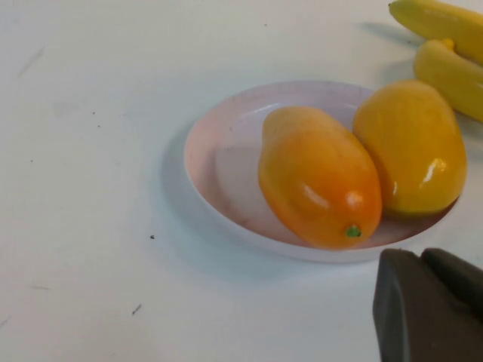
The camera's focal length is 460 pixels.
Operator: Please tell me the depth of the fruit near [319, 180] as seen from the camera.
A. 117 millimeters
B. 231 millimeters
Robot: B
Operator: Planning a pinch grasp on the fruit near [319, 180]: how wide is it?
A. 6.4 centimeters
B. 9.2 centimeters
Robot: A
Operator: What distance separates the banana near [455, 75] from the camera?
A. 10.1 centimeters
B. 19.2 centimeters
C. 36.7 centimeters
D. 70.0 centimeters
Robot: C
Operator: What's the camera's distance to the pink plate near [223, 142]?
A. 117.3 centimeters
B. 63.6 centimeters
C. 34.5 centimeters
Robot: C
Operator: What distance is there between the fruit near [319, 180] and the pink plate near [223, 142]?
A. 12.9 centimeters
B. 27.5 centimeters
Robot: A
